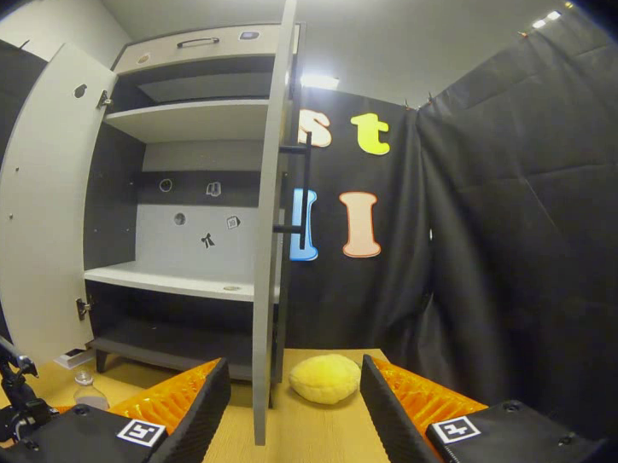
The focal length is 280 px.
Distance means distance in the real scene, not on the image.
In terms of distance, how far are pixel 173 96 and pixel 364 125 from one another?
0.81 m

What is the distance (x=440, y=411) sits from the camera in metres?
0.08

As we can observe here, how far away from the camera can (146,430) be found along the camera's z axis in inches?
2.20

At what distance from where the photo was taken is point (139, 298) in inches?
29.54

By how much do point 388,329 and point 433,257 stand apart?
0.39 m

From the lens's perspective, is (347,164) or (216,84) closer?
(216,84)

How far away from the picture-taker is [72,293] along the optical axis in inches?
18.82

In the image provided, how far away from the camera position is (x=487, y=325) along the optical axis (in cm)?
69.7

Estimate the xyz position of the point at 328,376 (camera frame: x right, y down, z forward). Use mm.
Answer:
(51, 394, 572)

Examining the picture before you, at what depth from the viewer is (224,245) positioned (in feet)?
2.50

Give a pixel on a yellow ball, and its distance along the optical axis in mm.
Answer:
(324, 379), 569 mm

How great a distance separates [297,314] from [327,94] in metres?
1.11

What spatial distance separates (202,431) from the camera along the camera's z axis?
80 millimetres

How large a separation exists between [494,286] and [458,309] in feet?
0.60

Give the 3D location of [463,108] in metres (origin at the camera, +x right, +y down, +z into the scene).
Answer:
(0.594, -0.540, 0.830)

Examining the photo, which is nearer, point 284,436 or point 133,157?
point 284,436

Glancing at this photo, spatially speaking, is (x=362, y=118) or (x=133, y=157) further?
(x=362, y=118)

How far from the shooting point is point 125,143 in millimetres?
614
